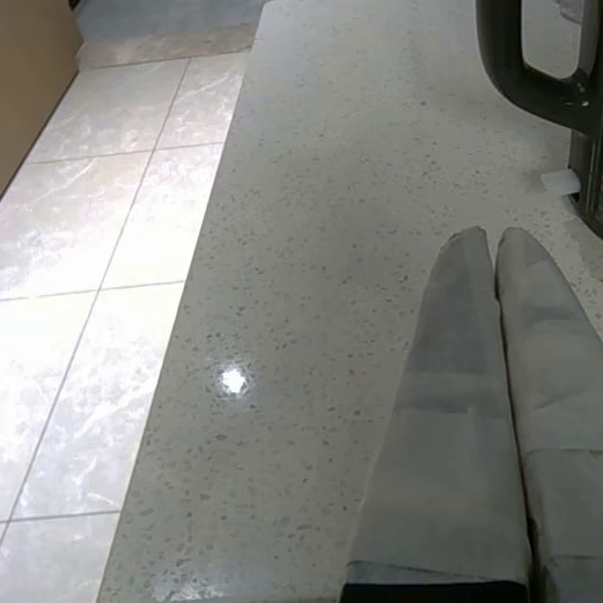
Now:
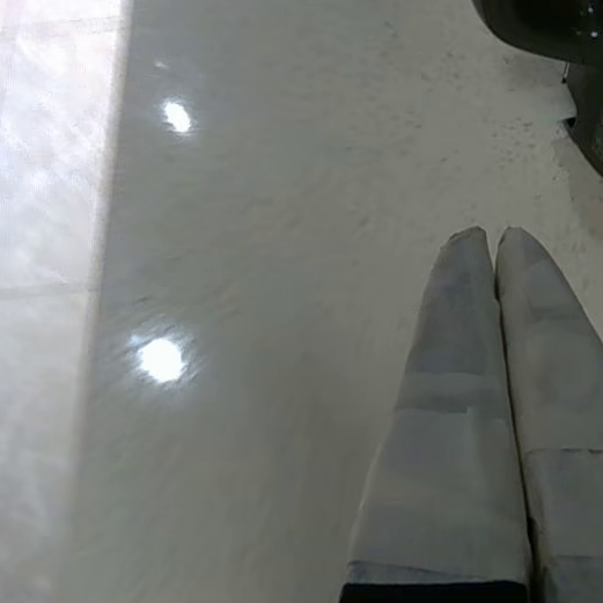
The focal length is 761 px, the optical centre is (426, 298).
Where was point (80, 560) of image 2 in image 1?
[129, 524]
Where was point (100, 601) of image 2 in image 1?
[142, 557]
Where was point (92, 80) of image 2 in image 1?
[165, 328]
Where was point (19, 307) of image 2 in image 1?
[65, 530]
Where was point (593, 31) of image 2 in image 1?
[583, 102]
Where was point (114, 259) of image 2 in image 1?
[190, 306]
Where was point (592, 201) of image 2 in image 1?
[600, 261]
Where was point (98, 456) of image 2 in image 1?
[158, 444]
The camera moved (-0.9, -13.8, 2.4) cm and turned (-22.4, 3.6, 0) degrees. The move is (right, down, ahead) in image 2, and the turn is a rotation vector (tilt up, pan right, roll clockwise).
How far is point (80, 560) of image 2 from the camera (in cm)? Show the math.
Same point in image 1: (129, 524)
Lens distortion: small
Corrected for the turn = (129, 524) rotated by (22.4, -3.6, 0) degrees = (84, 222)
Parallax in y = 222 - 560 = -338 px
Pixels from centre = 222 - 298 = -76 px
Depth = (focal length * move down - pixels from centre * move ahead) / parallax = (761 * (-13.8) - (-76) * 2.4) / (-338) = (-10501.8 - (-182.4)) / (-338) = -10319.4 / (-338) = 30.5 cm
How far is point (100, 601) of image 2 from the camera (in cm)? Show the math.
Same point in image 1: (142, 557)
Lens distortion: small
Corrected for the turn = (142, 557) rotated by (22.4, -3.6, 0) degrees = (102, 252)
Parallax in y = 252 - 601 = -349 px
Pixels from centre = 252 - 298 = -46 px
Depth = (focal length * move down - pixels from centre * move ahead) / parallax = (761 * (-13.8) - (-46) * 2.4) / (-349) = (-10501.8 - (-110.4)) / (-349) = -10391.4 / (-349) = 29.8 cm
